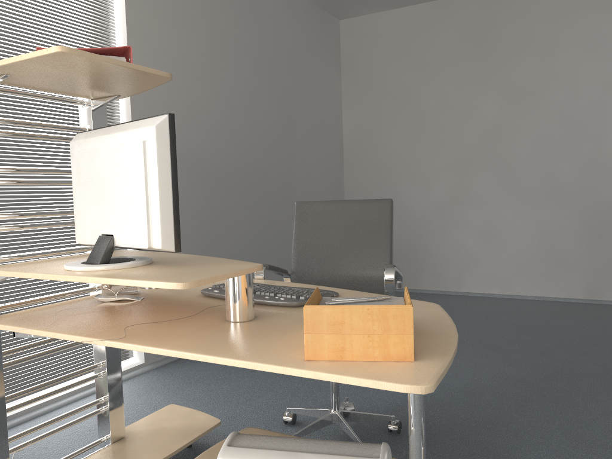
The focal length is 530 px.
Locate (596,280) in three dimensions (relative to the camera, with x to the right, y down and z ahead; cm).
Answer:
(266, 47, 484)

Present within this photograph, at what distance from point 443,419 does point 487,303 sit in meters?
2.72

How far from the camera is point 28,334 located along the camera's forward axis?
153cm

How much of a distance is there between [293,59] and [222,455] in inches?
167

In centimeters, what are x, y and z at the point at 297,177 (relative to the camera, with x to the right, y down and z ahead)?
(-8, -49, 505)

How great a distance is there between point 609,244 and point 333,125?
291 centimetres

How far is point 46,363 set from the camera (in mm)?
2835

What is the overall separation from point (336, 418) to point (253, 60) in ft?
10.2

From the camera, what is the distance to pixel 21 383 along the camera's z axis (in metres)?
2.72

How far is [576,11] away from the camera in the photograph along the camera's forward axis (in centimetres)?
476

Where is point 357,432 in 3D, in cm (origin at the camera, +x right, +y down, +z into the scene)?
(23, 92, 239)

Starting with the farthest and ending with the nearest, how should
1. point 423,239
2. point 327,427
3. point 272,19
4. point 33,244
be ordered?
1. point 423,239
2. point 272,19
3. point 33,244
4. point 327,427

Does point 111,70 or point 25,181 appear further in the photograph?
point 25,181

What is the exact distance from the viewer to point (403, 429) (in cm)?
241

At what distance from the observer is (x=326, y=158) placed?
5579mm

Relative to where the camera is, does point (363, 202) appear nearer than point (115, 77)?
No

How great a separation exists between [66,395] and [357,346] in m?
2.35

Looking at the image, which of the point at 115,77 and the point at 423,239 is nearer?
the point at 115,77

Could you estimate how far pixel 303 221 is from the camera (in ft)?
8.51

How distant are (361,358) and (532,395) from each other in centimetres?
205

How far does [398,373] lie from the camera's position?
1.02 m

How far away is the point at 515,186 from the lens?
512cm

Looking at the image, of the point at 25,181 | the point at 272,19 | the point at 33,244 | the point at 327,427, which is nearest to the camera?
the point at 25,181
